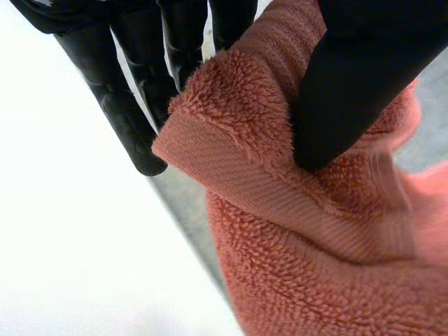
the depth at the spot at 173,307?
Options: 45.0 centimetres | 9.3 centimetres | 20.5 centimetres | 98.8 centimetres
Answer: 45.0 centimetres
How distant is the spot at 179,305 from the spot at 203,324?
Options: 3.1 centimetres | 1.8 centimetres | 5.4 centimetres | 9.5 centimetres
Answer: 5.4 centimetres
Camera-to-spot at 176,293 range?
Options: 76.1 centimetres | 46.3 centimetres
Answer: 46.3 centimetres
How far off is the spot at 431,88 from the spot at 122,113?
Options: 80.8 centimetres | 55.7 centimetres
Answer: 55.7 centimetres
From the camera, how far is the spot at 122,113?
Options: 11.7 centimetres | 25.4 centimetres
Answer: 11.7 centimetres
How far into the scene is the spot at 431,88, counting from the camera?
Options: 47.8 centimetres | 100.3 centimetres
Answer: 47.8 centimetres
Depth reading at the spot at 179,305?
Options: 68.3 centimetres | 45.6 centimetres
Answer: 45.6 centimetres
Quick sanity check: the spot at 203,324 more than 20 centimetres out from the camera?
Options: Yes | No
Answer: Yes
